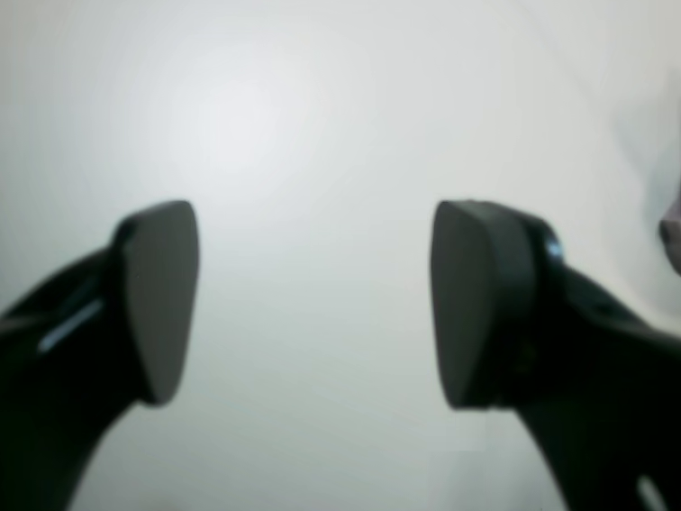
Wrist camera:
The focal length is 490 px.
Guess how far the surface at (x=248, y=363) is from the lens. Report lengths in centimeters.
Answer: approx. 24.5cm
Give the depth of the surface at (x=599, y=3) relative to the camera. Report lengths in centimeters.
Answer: approx. 40.7cm
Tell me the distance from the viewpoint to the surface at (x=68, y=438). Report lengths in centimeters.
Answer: approx. 6.8cm
